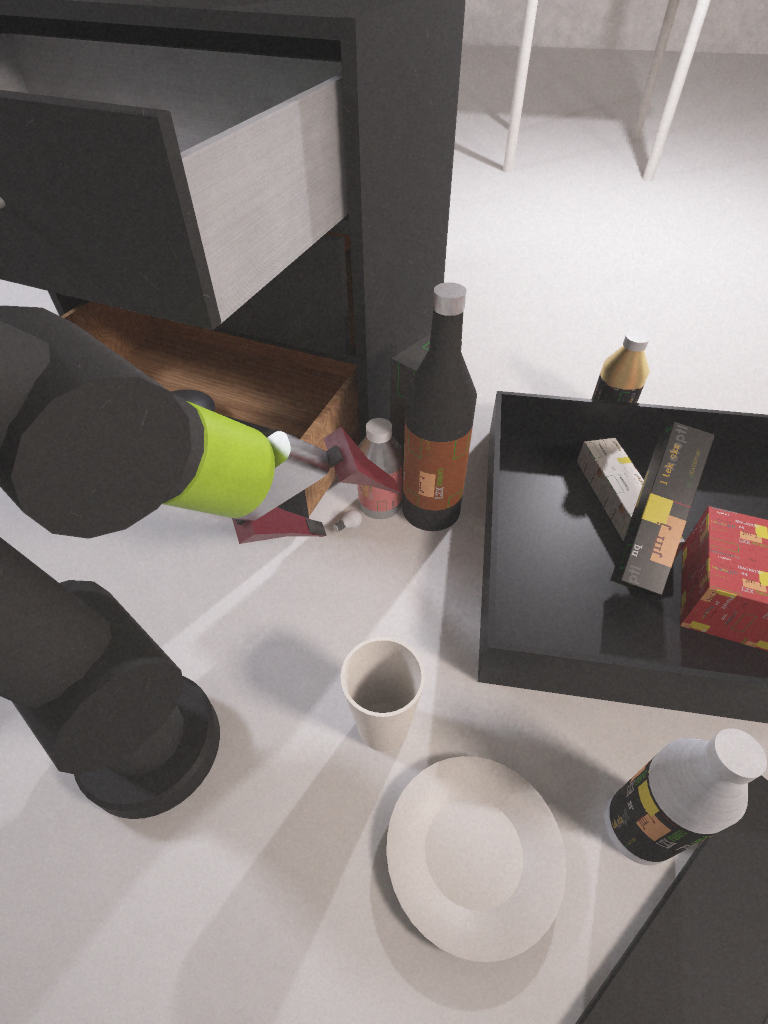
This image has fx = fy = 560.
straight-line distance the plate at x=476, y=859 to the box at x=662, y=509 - 16 in
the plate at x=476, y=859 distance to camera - 19 in
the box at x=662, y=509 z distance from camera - 24 in
